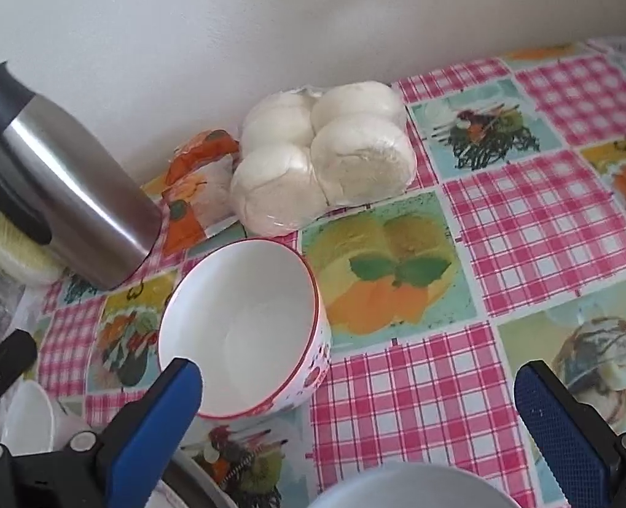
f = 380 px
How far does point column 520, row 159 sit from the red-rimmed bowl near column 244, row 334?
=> roughly 26 cm
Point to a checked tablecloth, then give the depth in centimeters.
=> column 532, row 211, 24 cm
